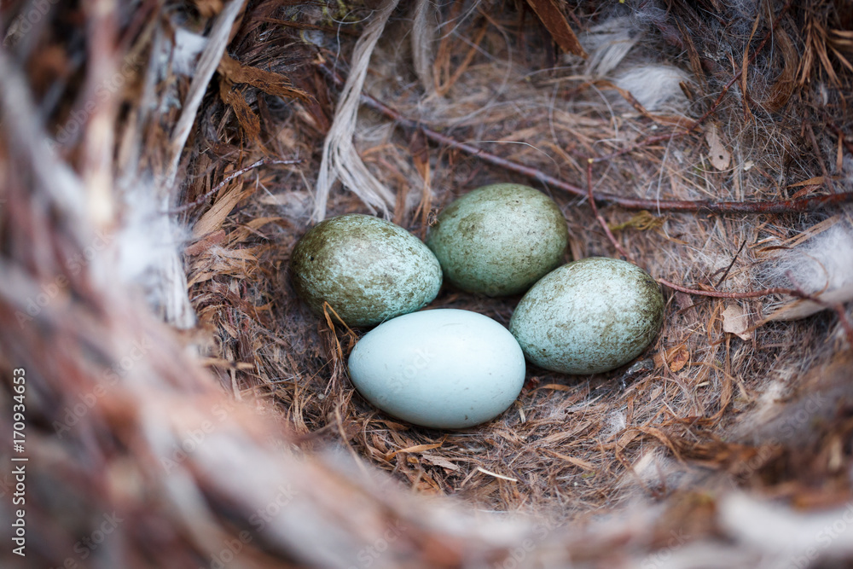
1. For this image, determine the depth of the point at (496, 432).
Roughly 16.3 centimetres from the viewpoint.
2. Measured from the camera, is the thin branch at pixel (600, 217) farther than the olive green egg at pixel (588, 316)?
yes
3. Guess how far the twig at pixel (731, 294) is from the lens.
The depth is 16.0 centimetres.
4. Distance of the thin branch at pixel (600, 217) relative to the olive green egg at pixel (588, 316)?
Around 4.0 centimetres.
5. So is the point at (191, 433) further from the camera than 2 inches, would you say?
yes
